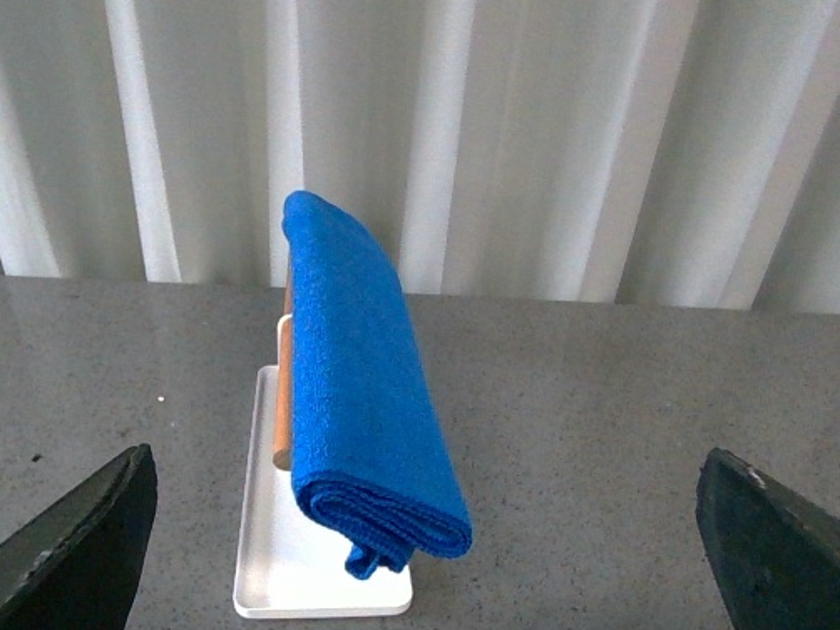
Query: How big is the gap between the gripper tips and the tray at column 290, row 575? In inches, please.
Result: 13.5
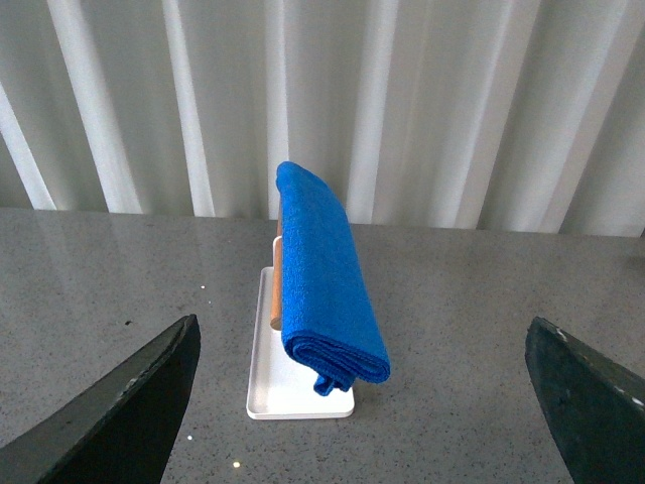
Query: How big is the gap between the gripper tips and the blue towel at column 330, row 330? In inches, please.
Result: 7.9
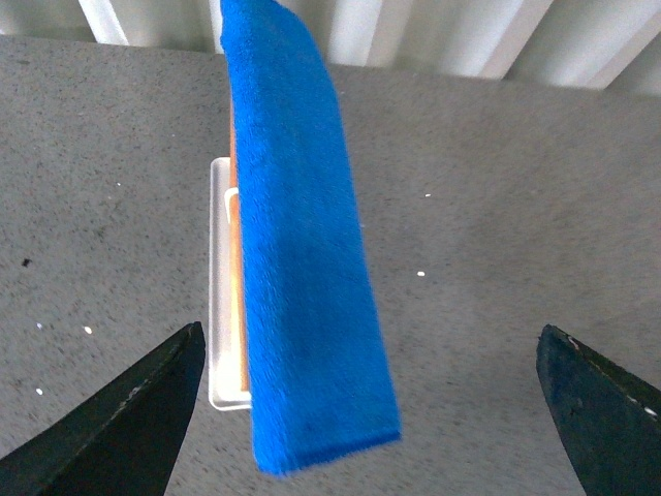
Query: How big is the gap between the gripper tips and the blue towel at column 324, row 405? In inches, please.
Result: 4.7
